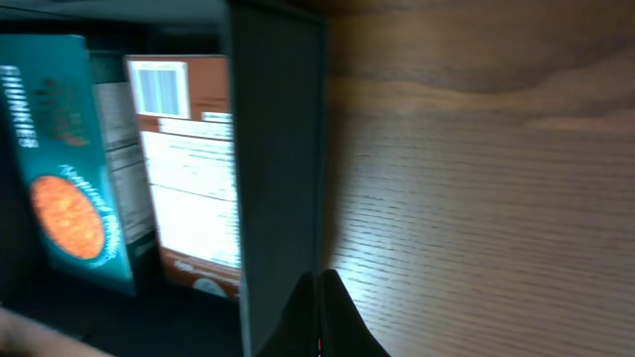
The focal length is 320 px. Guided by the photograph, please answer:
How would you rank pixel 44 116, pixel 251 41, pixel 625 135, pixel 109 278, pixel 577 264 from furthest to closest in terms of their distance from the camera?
1. pixel 109 278
2. pixel 44 116
3. pixel 577 264
4. pixel 625 135
5. pixel 251 41

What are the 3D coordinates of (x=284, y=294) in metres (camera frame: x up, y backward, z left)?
(-0.057, -0.157, 0.015)

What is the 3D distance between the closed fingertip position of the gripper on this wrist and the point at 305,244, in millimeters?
79

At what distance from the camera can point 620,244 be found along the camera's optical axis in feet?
0.471

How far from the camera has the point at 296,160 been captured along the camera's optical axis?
15.0 centimetres

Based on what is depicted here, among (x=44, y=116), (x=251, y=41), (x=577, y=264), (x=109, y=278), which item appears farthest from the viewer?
(x=109, y=278)

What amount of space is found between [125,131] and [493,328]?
24.0 cm

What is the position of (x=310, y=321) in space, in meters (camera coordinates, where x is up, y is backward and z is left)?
(-0.029, -0.065, 0.001)

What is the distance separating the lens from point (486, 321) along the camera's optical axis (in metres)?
0.179

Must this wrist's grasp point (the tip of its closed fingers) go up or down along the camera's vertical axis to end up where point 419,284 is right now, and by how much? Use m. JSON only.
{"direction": "down", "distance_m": 0.027}

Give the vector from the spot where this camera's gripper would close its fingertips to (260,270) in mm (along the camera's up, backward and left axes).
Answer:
(-4, -40, 22)

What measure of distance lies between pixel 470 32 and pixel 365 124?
6.1 centimetres

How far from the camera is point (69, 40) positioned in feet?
0.530

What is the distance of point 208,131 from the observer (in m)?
0.166

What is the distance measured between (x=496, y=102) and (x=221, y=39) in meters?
0.143

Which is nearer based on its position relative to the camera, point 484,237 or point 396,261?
point 484,237

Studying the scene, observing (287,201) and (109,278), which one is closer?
(287,201)

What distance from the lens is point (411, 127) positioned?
15.9 centimetres

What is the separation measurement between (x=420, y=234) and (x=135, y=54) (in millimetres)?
191

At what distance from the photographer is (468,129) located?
5.91 inches

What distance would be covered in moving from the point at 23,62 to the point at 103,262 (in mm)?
126

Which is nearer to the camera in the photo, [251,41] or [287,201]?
[251,41]

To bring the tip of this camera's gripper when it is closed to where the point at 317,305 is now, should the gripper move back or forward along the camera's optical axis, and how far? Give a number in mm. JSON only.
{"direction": "back", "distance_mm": 22}

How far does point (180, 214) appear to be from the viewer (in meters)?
0.194

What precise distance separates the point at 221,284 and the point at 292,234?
76mm

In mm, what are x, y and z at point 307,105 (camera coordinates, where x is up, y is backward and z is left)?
(34, -152, 3)

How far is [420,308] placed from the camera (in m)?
0.192
